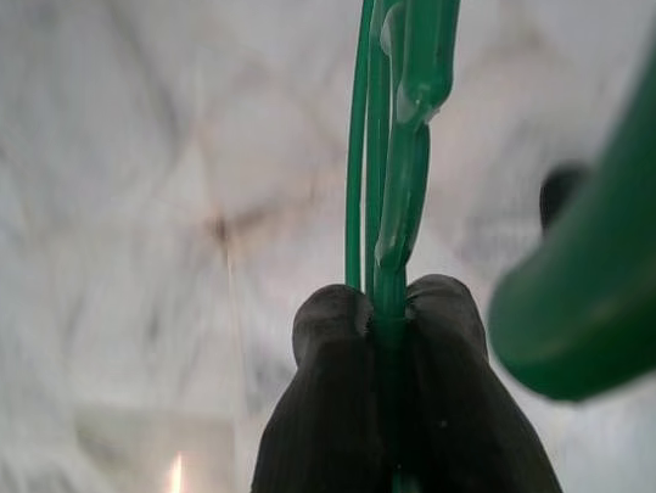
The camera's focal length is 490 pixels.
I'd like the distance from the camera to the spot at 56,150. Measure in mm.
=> approximately 830 millimetres
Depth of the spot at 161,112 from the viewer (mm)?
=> approximately 748 millimetres
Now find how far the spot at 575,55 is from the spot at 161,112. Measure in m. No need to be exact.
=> approximately 0.57 metres
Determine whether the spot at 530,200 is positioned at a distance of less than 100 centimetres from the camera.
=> yes
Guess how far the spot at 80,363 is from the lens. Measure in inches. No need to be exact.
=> approximately 34 inches
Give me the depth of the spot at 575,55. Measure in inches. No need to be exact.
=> approximately 21 inches
